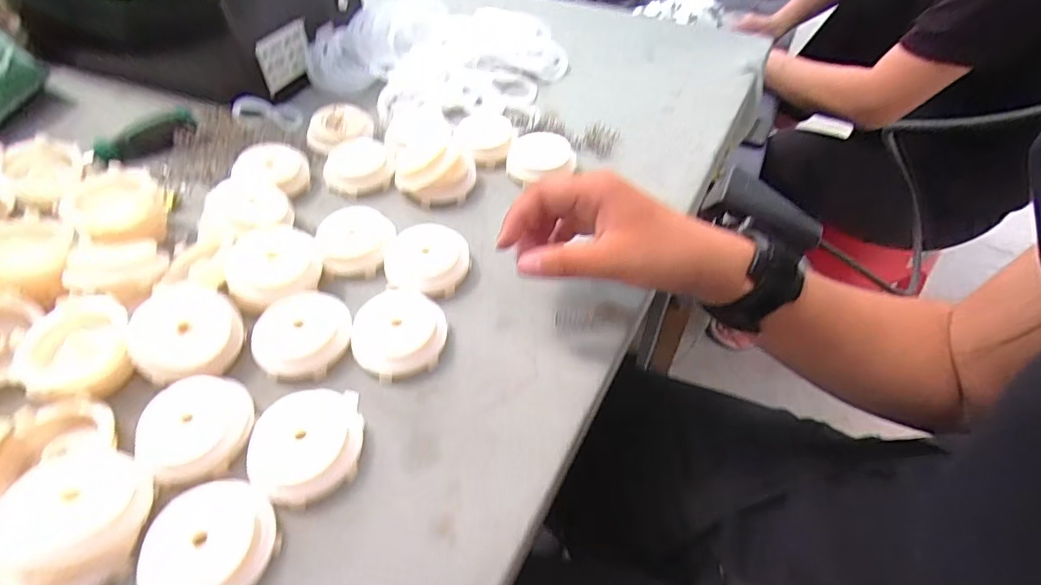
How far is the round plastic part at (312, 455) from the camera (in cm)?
28.0
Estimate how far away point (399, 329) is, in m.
0.325
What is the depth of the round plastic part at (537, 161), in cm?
45.0
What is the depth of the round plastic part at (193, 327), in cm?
31.4
